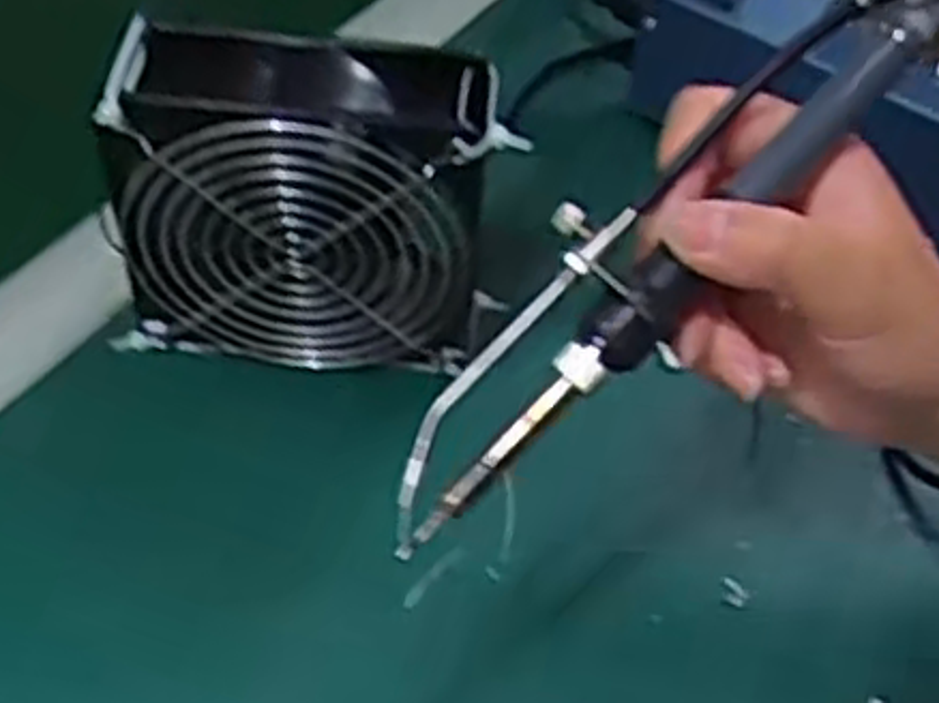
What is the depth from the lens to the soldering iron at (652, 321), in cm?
34.9
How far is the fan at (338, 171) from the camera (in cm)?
47.1
